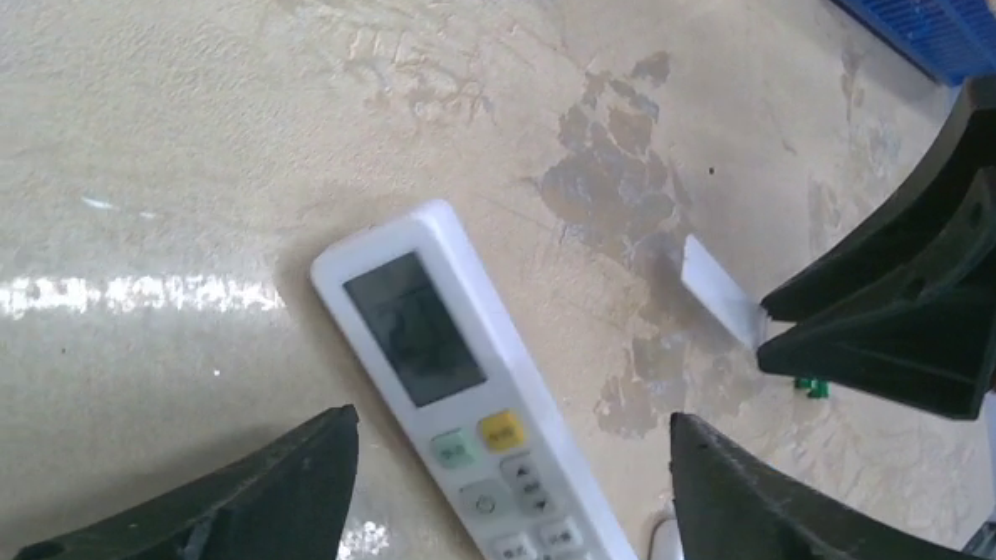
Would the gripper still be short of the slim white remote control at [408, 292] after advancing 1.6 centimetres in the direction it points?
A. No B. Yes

B

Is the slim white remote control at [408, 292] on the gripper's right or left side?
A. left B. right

A

